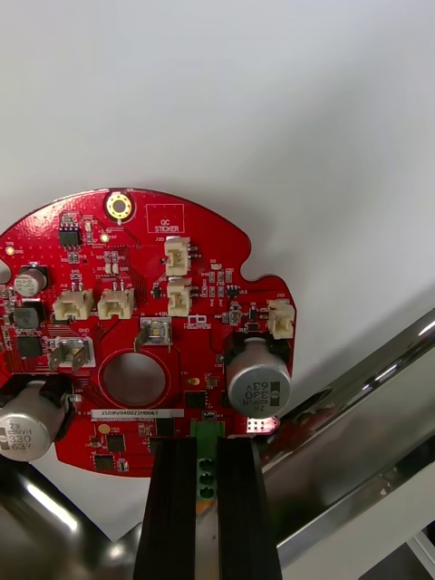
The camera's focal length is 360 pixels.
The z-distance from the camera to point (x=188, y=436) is 11cm.
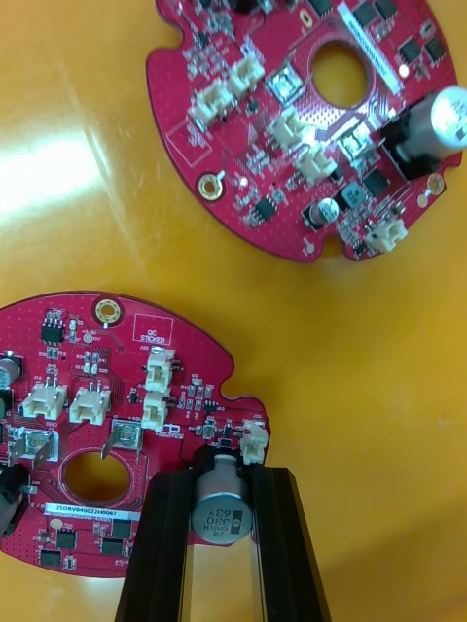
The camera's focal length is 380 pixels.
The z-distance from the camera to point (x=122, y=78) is 10cm.
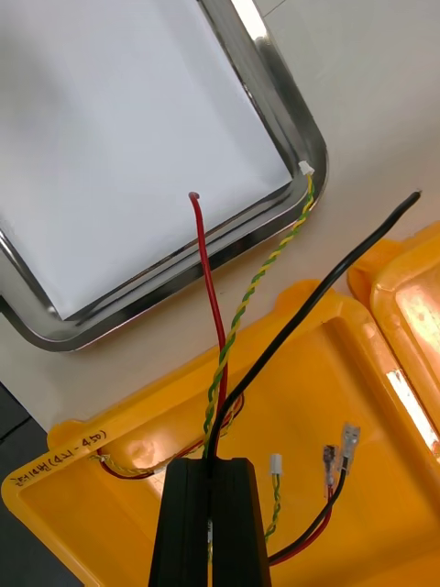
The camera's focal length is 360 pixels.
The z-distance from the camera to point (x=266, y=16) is 23cm.
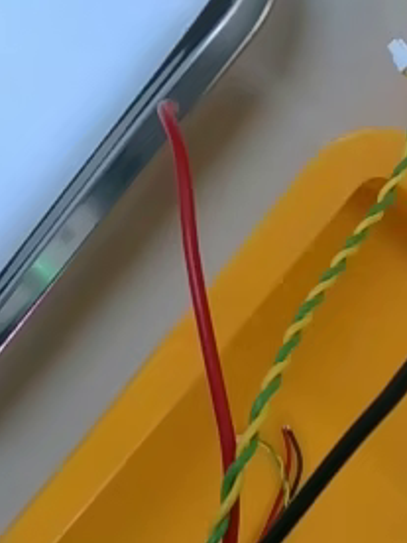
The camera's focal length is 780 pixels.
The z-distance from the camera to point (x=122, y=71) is 30cm.
